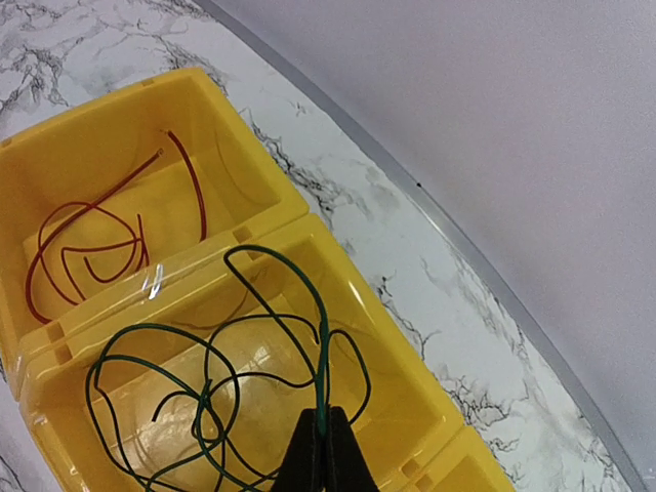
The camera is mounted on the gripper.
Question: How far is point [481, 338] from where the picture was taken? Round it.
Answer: Maybe 24 centimetres.

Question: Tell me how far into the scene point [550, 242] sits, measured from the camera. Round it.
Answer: Somewhere near 24 centimetres.

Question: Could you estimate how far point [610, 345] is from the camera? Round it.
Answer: It's 23 centimetres away.

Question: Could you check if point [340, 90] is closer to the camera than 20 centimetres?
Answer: No

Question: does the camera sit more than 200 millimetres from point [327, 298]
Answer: No

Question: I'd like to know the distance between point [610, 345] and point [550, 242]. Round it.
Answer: About 12 centimetres, straight-line.

